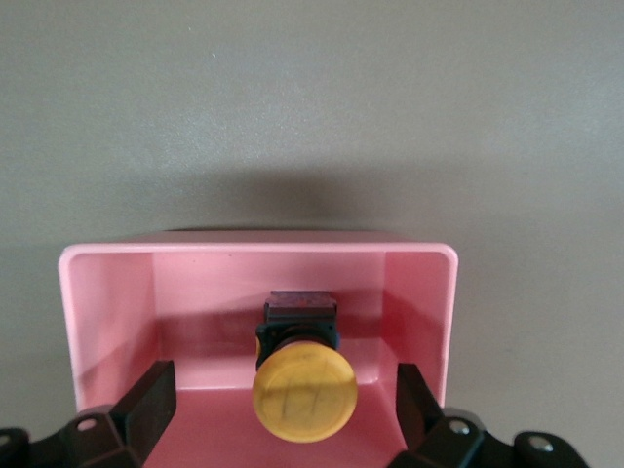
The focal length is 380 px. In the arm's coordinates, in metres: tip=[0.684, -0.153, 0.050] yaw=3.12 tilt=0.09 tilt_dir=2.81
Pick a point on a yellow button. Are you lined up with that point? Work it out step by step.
Yellow button: at (304, 385)
Where the gripper would land: (289, 372)
Offset right in the image: about 0.005 m
Offset up in the image: about 0.009 m (measured in the arm's xy plane; from this camera angle, the point appears below the landing spot)
Image right, in the arm's axes = (cos(yaw), sin(yaw)) = (cos(3.12), sin(3.12)) = (-1.000, 0.022)
Image up, in the arm's axes = (-sin(yaw), cos(yaw)) = (-0.022, -1.000)
Move = offset right * image right + offset up * image up = 0.005 * (-1.000, 0.022) + 0.009 * (-0.022, -1.000) = (-0.005, -0.009) m
New position = tip + move = (0.684, -0.153) + (-0.005, -0.009) = (0.679, -0.162) m
Length of the move = sqrt((-0.005)^2 + (-0.009)^2) = 0.010 m
Lined up (within 0.02 m)? 0.010 < 0.02, so yes
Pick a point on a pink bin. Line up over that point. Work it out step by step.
Pink bin: at (178, 296)
Where the gripper would land: (289, 372)
Offset right in the image: about -0.058 m
Offset up in the image: about 0.021 m
Image right, in the arm's axes = (cos(yaw), sin(yaw)) = (cos(3.12), sin(3.12)) = (-1.000, 0.022)
Image up, in the arm's axes = (-sin(yaw), cos(yaw)) = (-0.022, -1.000)
Move = offset right * image right + offset up * image up = -0.058 * (-1.000, 0.022) + 0.021 * (-0.022, -1.000) = (0.058, -0.022) m
New position = tip + move = (0.684, -0.153) + (0.058, -0.022) = (0.742, -0.175) m
Length of the move = sqrt(0.058^2 + (-0.022)^2) = 0.062 m
Lined up to begin with (within 0.02 m)? 0.062 >= 0.02, so no
